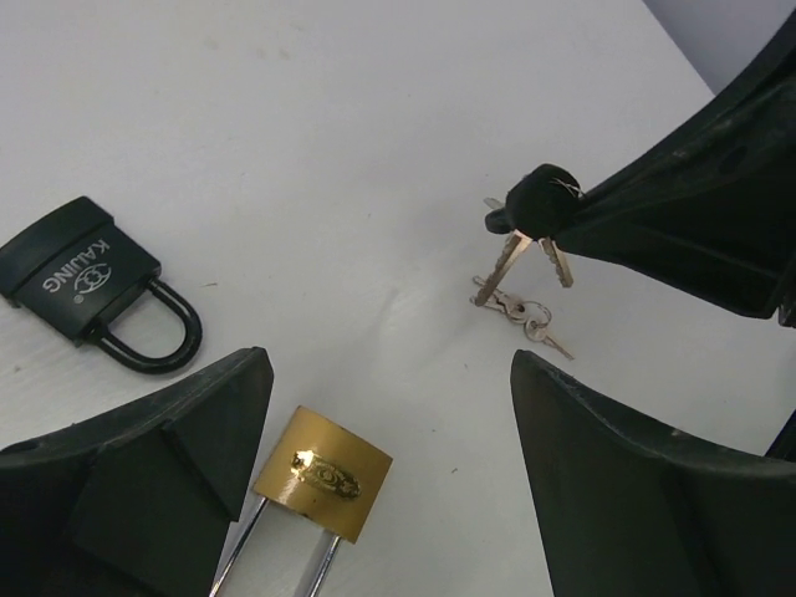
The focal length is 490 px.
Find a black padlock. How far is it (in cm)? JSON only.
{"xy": [72, 268], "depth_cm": 21.3}
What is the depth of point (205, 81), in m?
0.304
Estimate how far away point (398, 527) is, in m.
0.253
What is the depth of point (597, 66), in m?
0.484
